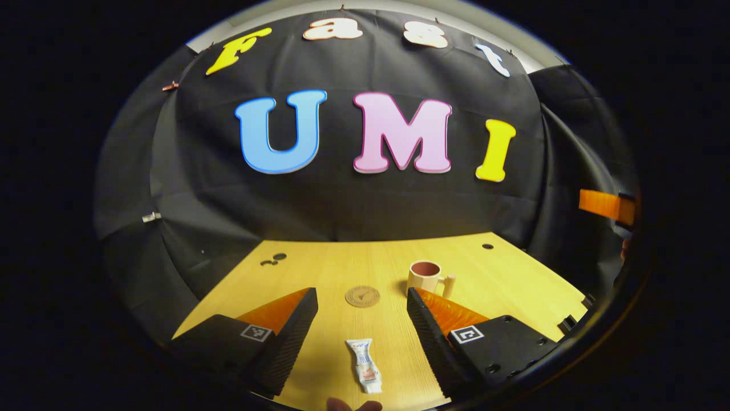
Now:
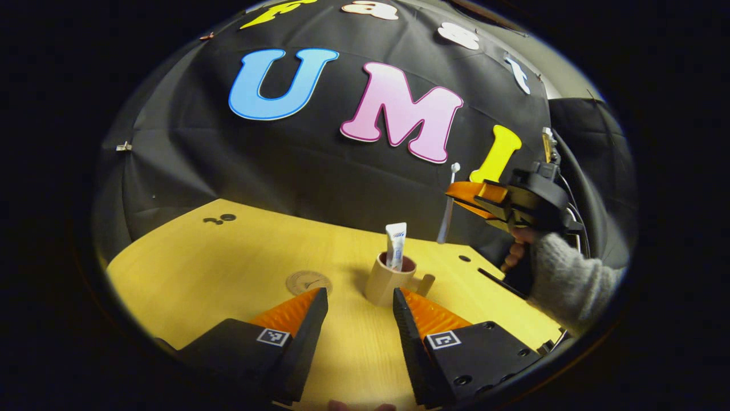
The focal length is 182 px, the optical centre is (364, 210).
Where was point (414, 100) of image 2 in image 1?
[408, 122]
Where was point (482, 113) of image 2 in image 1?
[472, 113]
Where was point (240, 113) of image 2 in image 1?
[262, 169]
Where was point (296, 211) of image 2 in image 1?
[334, 237]
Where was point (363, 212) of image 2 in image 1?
[391, 226]
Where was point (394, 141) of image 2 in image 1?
[402, 165]
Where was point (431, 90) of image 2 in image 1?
[420, 106]
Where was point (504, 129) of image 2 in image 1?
[496, 122]
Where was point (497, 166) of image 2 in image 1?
[498, 158]
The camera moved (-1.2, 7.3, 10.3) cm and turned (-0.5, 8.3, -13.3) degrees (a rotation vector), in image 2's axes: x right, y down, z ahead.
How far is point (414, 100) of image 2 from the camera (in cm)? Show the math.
Match in image 1: (408, 122)
Lens distortion: too large to triangulate
Estimated depth ≈ 46.5 cm
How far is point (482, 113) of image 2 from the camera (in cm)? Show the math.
Match in image 1: (472, 113)
Lens distortion: too large to triangulate
Estimated depth ≈ 48.5 cm
